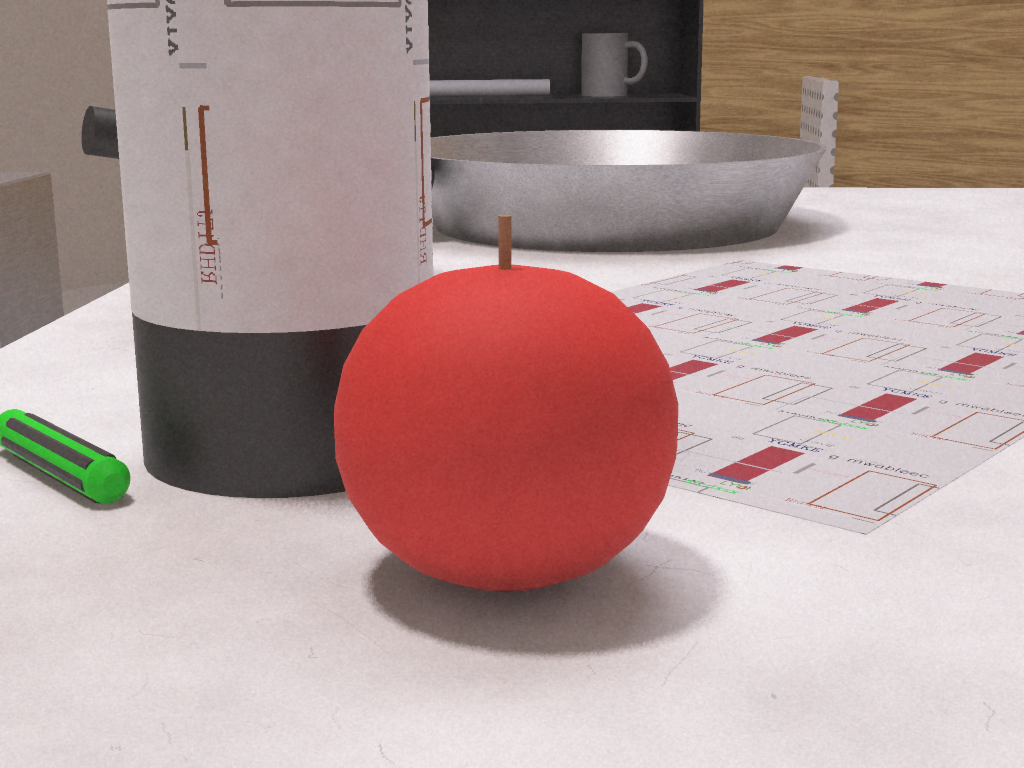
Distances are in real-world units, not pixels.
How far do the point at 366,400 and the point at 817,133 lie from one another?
11.375ft

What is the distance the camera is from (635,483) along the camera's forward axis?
0.242 meters

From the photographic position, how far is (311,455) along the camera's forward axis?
1.037 feet

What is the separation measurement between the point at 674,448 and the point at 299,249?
102mm

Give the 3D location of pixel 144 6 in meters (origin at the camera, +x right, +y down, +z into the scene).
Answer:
(-0.081, -0.083, 0.296)

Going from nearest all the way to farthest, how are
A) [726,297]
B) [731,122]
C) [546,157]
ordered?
[726,297] < [546,157] < [731,122]

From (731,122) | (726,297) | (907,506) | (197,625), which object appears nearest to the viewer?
(197,625)

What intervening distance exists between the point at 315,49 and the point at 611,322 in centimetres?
10.0

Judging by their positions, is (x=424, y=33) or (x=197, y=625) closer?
(x=197, y=625)

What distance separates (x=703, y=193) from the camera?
0.652 meters

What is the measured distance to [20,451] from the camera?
336 mm

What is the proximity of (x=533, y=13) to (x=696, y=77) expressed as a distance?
11.63 inches

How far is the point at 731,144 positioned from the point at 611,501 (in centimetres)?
62.1

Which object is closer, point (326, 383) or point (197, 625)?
point (197, 625)

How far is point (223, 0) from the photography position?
0.947 ft

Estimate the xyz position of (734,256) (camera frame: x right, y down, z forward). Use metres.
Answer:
(0.108, -0.062, 0.654)

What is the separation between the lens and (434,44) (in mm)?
2138

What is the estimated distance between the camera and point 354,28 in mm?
298

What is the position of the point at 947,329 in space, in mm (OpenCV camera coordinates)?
(159, -20, 491)

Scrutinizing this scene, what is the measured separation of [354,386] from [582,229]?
425mm

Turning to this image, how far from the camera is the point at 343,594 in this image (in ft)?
0.862

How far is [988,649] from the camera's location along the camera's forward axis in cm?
23.8
